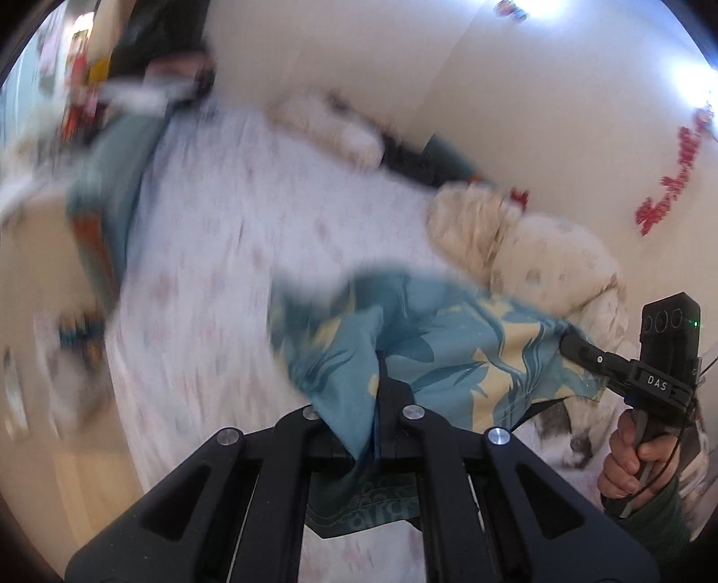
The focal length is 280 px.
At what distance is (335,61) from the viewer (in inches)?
44.13

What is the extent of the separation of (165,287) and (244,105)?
1.22 metres

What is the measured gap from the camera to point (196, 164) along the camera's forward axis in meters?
0.66

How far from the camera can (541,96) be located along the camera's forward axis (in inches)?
35.40

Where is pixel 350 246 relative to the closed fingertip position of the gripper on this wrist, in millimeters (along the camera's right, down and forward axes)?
(-24, -141, 586)

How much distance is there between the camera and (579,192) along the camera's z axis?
2.876 ft

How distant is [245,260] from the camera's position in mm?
530

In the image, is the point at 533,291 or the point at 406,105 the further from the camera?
the point at 406,105

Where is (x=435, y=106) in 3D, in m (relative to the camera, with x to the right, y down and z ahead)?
(0.488, -1.165, 1.449)

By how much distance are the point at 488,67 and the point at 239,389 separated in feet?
6.07

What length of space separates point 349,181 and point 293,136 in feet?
1.29

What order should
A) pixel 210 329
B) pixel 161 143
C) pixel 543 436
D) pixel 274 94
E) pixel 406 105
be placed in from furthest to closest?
pixel 406 105, pixel 274 94, pixel 161 143, pixel 543 436, pixel 210 329

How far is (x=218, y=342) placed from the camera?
1.312 feet

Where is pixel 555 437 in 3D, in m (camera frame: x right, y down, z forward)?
(0.531, 0.406, 0.525)

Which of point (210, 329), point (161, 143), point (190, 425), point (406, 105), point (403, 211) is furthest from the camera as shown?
point (406, 105)

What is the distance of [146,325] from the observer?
34.1 centimetres

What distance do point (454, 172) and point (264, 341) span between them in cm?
129.7

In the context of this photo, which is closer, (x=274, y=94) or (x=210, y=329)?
(x=210, y=329)

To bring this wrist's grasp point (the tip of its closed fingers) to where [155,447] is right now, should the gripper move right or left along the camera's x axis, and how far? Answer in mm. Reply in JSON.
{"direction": "left", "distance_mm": 263}

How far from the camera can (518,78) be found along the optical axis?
0.97 meters

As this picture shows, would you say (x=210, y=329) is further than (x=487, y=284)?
No

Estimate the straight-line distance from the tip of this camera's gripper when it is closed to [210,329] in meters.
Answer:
0.37

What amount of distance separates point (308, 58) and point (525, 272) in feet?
4.66

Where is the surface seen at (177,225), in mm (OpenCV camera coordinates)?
(-383, -129, 478)

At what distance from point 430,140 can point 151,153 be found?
1436 mm

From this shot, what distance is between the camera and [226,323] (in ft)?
1.41

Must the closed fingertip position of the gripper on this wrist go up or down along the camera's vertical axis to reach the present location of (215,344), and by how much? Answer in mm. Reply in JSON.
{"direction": "down", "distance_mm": 57}
